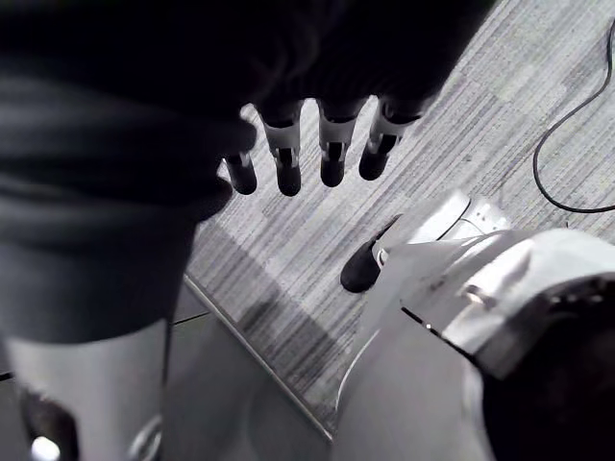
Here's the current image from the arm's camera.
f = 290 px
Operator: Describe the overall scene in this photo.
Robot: The view looks down past a dark robotic hand with grey and black fingers toward a streaky grey floor. A pale robot body part, with what looks like a foot beneath it, fills the lower right, and a dark cable lies on the floor to the right. A smoother, darker grey surface is at the lower left.
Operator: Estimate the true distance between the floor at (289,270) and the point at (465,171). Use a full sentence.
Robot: The segment joining the floor at (289,270) and the point at (465,171) has a length of 41.2 centimetres.
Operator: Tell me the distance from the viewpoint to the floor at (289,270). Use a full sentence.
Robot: The z-distance from the camera to the floor at (289,270) is 64.9 centimetres.
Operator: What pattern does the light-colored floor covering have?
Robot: It has a streaky pattern of thin stripes in shades of grey.
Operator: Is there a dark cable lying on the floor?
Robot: Yes, a dark cable curves across the floor on the right side.
